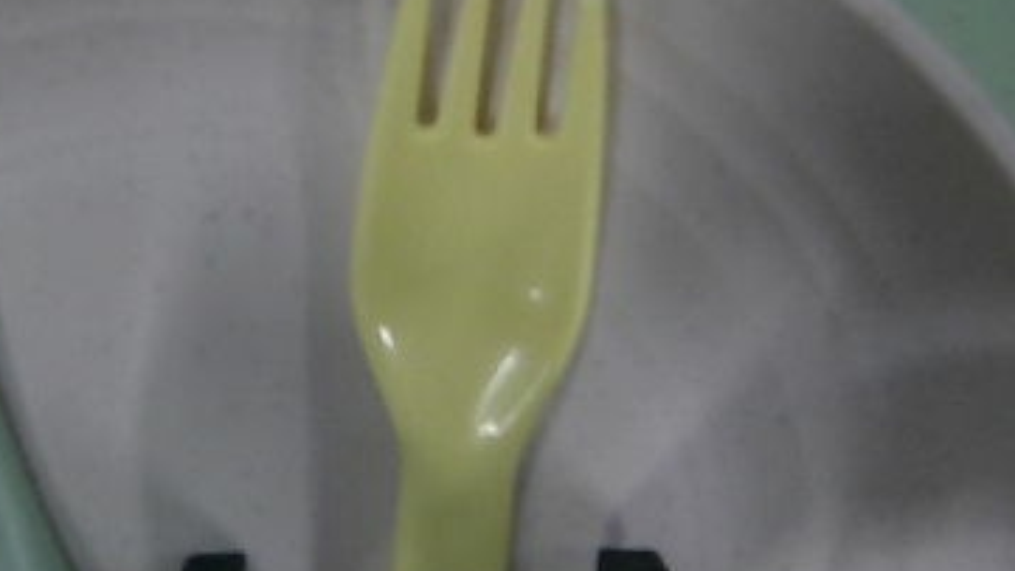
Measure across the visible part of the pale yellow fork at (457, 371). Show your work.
Actual size ≈ 2.1 cm
Opposite edges: (367, 359), (560, 385)
Size in the image = √((560 - 367)² + (385 - 359)²) = 195 px
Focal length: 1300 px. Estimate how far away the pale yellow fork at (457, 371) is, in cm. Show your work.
Depth = focal length × actual size / size in the image = 1300 × 2.1 / 195 = 14.0 cm
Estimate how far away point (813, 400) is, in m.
0.147
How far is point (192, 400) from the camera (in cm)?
14.8
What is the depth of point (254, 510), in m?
0.152
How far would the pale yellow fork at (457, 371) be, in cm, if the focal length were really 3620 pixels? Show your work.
Depth = focal length × actual size / size in the image = 3620 × 2.1 / 195 = 39.0 cm
